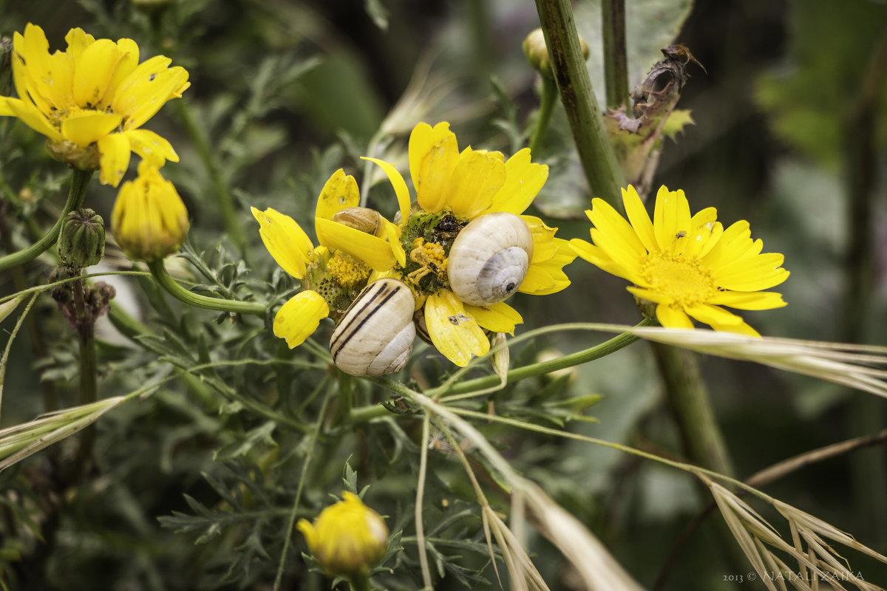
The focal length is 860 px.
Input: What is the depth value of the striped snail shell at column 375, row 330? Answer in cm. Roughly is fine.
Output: That's 13 cm.
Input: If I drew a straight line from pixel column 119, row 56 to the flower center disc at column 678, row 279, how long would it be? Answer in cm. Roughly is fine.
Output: Best guess: 10 cm.
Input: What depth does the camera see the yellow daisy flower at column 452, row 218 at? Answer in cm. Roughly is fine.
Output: 15 cm.
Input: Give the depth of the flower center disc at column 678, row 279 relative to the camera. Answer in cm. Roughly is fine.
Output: 15 cm, roughly.
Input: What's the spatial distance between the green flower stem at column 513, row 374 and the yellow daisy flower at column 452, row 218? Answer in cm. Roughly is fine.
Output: Straight line: 3 cm.
